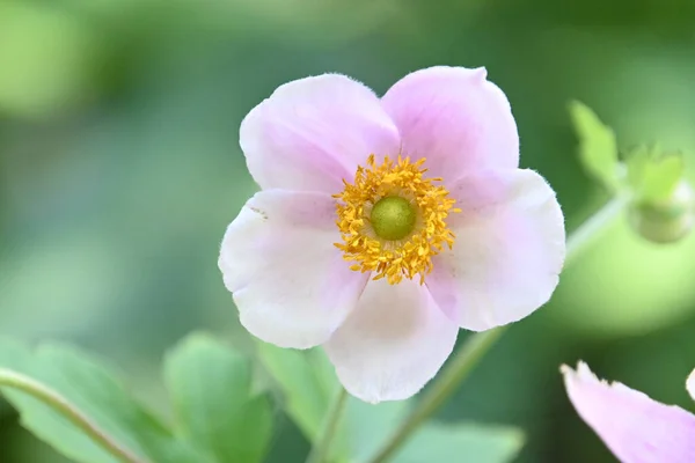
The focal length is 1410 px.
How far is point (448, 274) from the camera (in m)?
0.217
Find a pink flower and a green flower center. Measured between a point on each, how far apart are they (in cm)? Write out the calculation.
Pink flower: at (388, 225), depth ≈ 22.4 cm
Green flower center: at (393, 218), depth ≈ 22.3 cm
Offset across the image ≈ 0.1 cm
Depth offset = 22.4 − 22.3 = 0.1 cm
Total distance = √(offset across the image² + depth offset²) = √(0.1² + 0.1²) = 0.1 cm
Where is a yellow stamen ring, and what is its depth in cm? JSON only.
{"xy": [394, 219], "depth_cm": 22.3}
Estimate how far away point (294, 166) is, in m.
0.216
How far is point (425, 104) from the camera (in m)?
0.213
